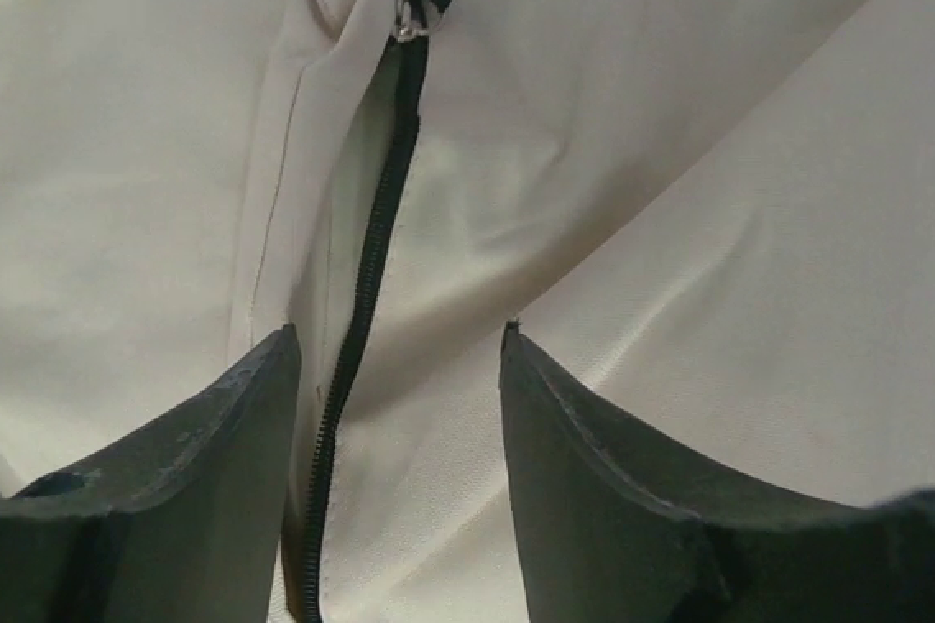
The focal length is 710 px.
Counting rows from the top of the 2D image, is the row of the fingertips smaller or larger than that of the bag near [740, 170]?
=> The row number is larger for the fingertips.
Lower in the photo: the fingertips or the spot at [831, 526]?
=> The spot at [831, 526] is lower in the photo.
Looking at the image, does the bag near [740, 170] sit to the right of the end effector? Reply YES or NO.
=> YES
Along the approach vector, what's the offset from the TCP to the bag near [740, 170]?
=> The bag near [740, 170] is 43 millimetres ahead.
